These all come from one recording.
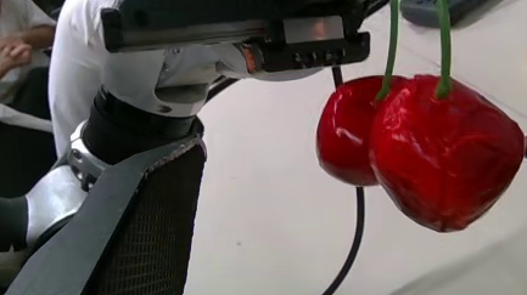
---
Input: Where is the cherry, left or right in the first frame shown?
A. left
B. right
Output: B
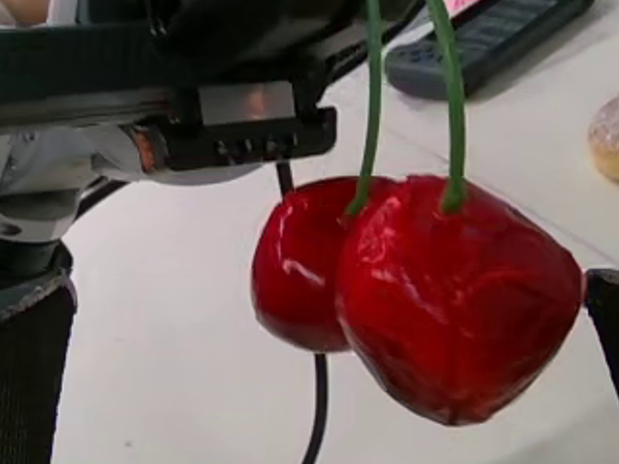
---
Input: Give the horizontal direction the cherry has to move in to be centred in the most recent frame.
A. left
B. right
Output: A
